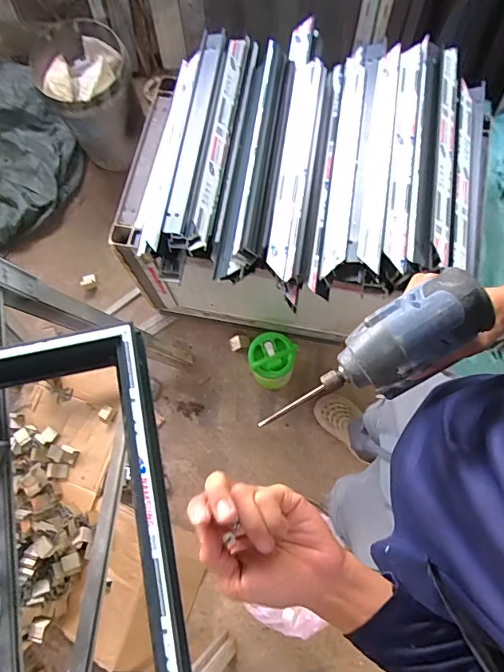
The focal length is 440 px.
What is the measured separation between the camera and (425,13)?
138.1 centimetres

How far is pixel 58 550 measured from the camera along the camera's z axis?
4.197ft

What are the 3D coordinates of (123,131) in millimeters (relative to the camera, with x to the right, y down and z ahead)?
(-408, -643, 1448)

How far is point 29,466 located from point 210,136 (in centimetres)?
111.4

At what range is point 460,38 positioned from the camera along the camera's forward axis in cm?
142.6

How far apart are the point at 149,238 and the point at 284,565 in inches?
33.53

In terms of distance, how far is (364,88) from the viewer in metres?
1.072

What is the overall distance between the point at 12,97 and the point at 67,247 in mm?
527

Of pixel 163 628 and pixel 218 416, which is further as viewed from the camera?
pixel 218 416

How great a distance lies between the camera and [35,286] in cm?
87.1

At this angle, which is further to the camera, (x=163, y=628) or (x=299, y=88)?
(x=299, y=88)

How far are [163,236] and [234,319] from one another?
1.559ft

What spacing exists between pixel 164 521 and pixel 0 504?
0.895 feet

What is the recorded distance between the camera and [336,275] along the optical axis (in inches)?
38.46

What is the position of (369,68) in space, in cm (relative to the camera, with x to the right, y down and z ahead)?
(27.0, -61.0, 105.8)

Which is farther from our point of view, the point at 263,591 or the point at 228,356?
the point at 228,356

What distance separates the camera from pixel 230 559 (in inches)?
13.41

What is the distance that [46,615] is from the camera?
1268 millimetres

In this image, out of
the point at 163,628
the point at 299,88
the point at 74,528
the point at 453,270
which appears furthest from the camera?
the point at 74,528

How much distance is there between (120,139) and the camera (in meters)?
1.487

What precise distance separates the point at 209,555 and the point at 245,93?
1096 millimetres

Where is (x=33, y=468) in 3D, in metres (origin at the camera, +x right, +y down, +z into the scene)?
(-0.692, 0.422, 1.381)

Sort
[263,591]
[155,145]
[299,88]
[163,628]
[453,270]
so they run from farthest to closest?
1. [155,145]
2. [299,88]
3. [163,628]
4. [453,270]
5. [263,591]
